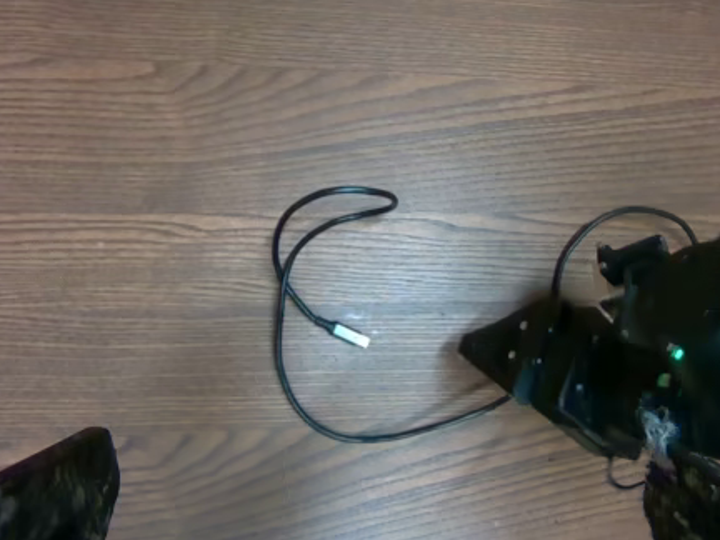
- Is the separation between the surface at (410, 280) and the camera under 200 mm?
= No
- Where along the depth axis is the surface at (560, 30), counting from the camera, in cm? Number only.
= 48.1
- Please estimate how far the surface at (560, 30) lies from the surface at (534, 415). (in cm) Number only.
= 34.1
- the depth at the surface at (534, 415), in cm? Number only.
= 42.8
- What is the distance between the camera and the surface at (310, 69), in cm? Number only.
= 44.9
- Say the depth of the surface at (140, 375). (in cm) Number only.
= 40.2
